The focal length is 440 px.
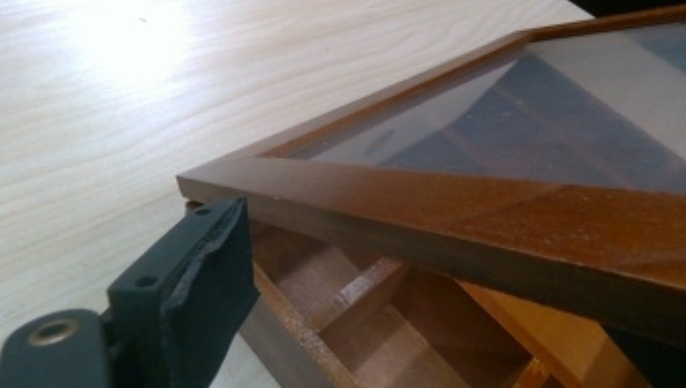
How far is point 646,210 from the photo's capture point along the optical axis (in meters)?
0.069

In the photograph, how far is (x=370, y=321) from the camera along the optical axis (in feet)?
0.675

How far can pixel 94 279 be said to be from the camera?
0.648 ft

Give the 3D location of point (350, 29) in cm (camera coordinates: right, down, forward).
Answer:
(0.7, -13.9, 37.1)

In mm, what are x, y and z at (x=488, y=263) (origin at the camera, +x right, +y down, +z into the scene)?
(25, 12, 73)

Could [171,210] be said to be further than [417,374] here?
Yes

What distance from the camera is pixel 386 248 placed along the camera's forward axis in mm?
93

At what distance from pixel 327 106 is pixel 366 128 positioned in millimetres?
99

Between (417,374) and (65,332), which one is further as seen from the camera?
(417,374)

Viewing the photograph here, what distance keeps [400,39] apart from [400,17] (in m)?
0.040

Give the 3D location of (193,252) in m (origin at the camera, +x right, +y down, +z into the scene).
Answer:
(-0.025, 0.010, 0.077)

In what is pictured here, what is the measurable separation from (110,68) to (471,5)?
0.354 m

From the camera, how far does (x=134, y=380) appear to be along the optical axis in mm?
68

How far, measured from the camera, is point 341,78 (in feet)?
1.068

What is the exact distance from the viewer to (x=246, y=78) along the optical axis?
0.302m

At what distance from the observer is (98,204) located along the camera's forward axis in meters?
0.221

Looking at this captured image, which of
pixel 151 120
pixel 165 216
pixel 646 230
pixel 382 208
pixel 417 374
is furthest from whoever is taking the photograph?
pixel 151 120

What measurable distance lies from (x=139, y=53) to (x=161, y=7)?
0.060 m

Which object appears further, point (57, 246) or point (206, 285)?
point (57, 246)

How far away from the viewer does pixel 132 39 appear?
11.90 inches

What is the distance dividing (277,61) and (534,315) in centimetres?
23.7

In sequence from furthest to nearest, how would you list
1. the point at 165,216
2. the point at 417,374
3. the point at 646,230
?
the point at 165,216 → the point at 417,374 → the point at 646,230
